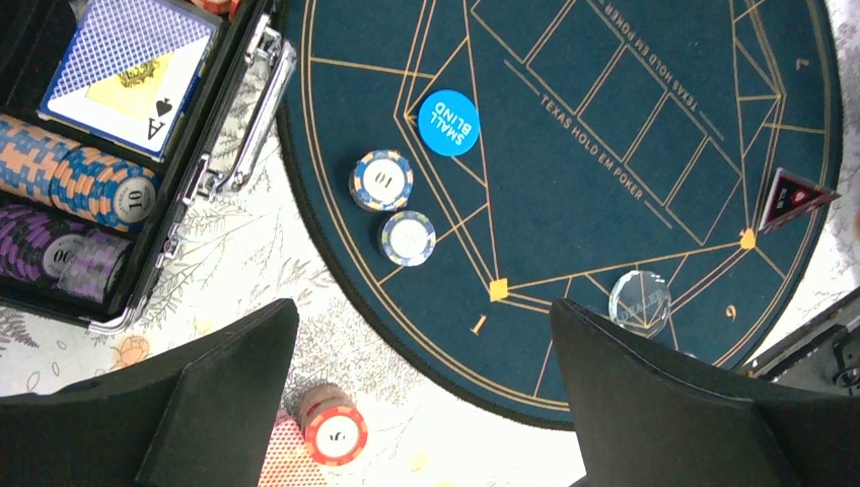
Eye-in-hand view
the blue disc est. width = 5cm.
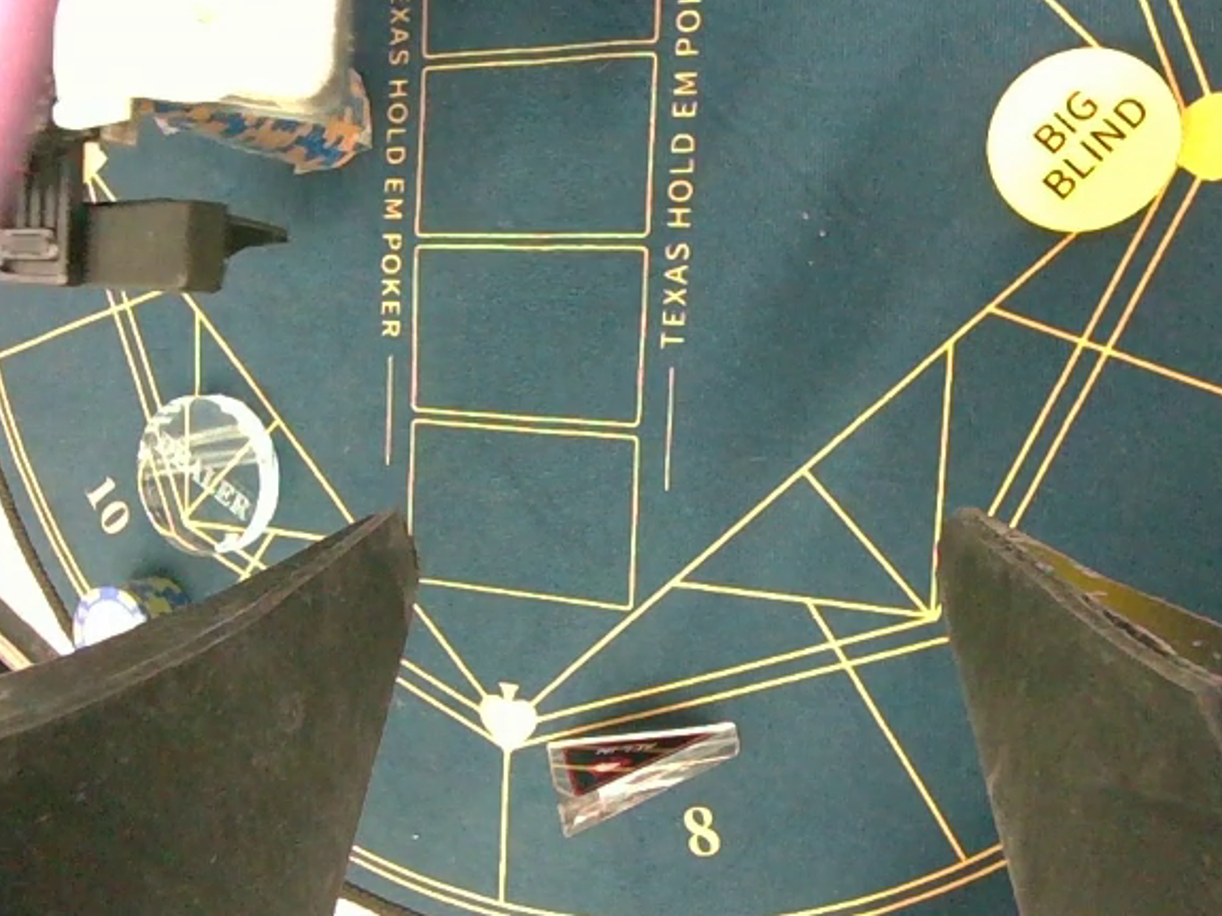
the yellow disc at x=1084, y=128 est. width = 5cm.
